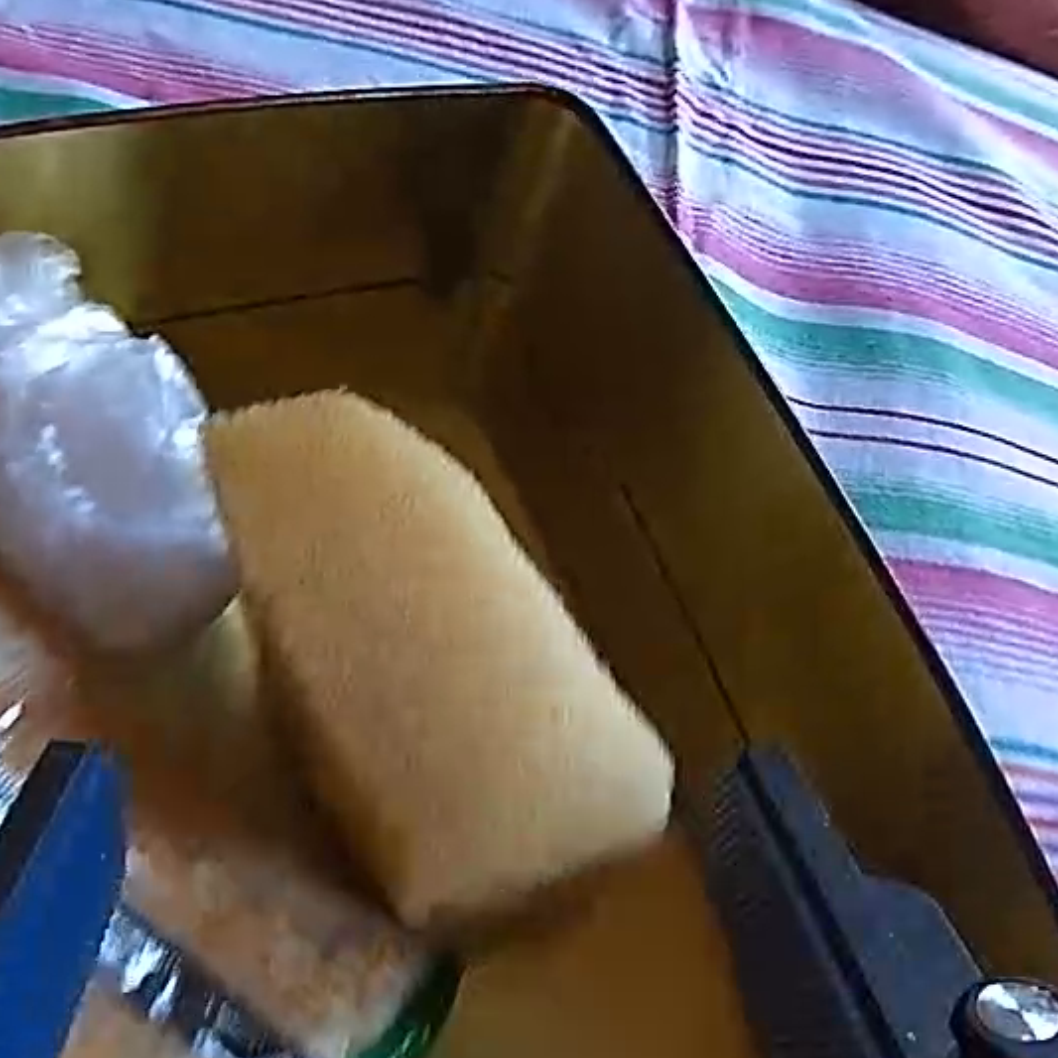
how wide would u say the yellow sponge at (479, 753) is -> 3.6 centimeters
Compute the real length of the yellow sponge at (479, 753). -> 7.3 centimeters
What's the camera's distance to the yellow sponge at (479, 753)? -> 14.0 centimeters
